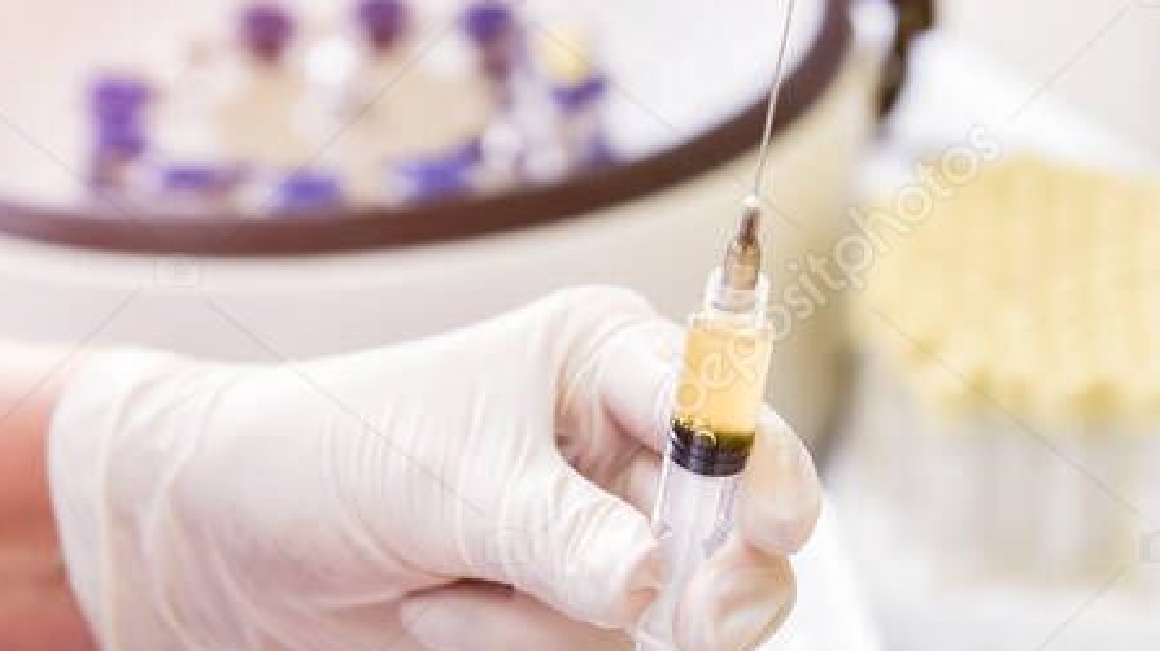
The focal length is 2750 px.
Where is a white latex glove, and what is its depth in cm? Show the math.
Location: (408, 501)
Endpoints: (58, 501), (818, 501)
Apparent size = 818 - 58 = 760 px
Physical size: about 13.7 cm
Depth = focal length * physical size / apparent size = 2750 * 13.7 / 760 = 49.6 cm
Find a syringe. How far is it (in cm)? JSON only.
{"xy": [707, 452], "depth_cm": 43.7}
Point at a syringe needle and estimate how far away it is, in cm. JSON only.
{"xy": [777, 86], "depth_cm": 50.8}
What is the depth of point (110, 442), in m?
0.516
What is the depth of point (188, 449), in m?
0.511
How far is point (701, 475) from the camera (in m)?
0.441
